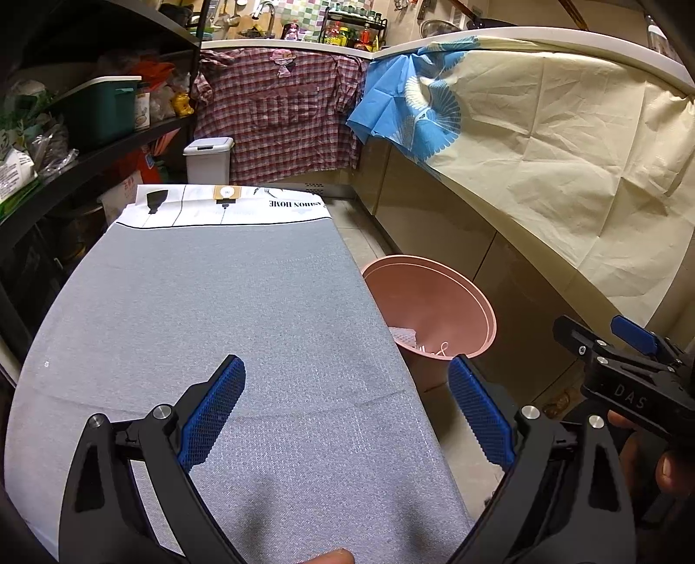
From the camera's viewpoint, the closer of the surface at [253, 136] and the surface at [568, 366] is the surface at [568, 366].
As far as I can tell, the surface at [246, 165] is 112.5 centimeters from the camera.
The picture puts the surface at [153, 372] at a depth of 20.1 centimeters.
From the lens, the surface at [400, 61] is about 69.5 centimeters away.
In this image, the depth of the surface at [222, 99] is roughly 88.9 centimeters.
